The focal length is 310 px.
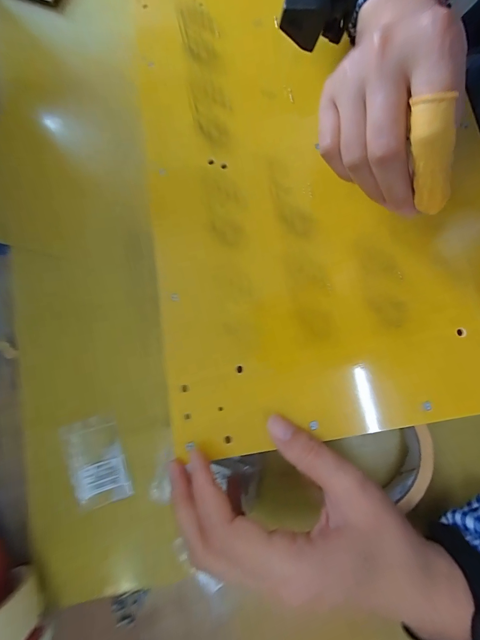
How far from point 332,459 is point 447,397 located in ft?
0.27

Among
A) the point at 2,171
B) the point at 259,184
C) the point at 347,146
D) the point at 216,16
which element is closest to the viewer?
the point at 347,146

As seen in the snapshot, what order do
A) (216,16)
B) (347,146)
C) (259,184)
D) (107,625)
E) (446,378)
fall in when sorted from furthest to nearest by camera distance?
1. (107,625)
2. (216,16)
3. (259,184)
4. (446,378)
5. (347,146)

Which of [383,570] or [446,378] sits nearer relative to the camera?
[383,570]

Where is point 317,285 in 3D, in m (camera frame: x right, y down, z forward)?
(0.053, -0.024, 0.198)

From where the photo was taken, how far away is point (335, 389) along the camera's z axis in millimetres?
195

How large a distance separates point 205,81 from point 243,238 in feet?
0.42

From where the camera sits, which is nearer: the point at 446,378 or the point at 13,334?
the point at 446,378

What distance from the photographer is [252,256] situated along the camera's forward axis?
206 mm

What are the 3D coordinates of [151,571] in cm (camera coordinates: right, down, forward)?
(-6.0, 18.1, 25.3)

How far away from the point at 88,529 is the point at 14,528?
0.203ft

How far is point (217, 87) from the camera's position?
0.22m

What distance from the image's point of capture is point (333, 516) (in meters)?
0.17

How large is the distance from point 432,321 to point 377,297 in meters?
0.04

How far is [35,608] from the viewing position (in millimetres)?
228

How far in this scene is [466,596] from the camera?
0.523 ft

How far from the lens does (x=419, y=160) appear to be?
0.442 ft

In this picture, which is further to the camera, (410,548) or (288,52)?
(288,52)

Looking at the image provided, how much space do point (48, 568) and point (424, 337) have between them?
1.044ft

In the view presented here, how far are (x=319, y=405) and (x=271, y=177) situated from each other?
15.8 centimetres

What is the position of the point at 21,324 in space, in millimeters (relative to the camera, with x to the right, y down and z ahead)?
(-176, 1, 281)

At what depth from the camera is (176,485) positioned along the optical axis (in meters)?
0.19

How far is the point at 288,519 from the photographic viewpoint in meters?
0.23
